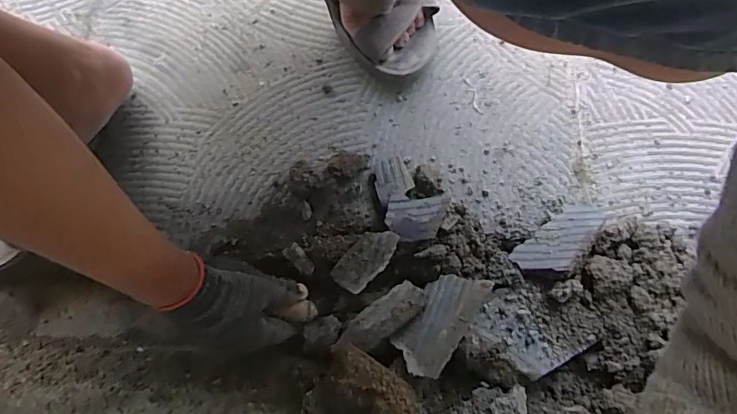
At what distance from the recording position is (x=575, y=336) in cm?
49.4

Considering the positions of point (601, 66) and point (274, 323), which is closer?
point (274, 323)

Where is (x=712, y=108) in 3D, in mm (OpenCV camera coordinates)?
(395, -113, 571)

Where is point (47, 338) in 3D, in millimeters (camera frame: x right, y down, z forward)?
(-370, 152, 573)

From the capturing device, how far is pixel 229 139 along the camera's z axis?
58.2cm

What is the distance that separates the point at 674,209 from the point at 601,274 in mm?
124

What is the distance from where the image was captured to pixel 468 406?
1.569 feet

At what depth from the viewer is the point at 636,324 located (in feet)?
1.62

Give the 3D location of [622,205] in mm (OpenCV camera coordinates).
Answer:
(277, -2, 544)

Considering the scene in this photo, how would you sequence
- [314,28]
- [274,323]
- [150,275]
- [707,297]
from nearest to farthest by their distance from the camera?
1. [707,297]
2. [150,275]
3. [274,323]
4. [314,28]

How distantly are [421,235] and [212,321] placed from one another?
0.739 ft

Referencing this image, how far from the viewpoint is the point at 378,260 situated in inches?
20.13

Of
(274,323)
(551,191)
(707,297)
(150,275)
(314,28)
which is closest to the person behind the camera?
(707,297)

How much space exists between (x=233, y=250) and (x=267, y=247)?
3.7 cm

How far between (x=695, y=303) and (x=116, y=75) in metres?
0.57

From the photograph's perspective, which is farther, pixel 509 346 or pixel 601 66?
pixel 601 66

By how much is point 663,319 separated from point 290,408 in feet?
1.26

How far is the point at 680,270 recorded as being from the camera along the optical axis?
509mm

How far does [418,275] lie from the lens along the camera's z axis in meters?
0.53

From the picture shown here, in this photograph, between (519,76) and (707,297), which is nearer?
(707,297)

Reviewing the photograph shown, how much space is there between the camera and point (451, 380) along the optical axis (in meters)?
0.50

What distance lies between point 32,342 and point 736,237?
0.67 metres

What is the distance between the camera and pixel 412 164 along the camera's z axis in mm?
568
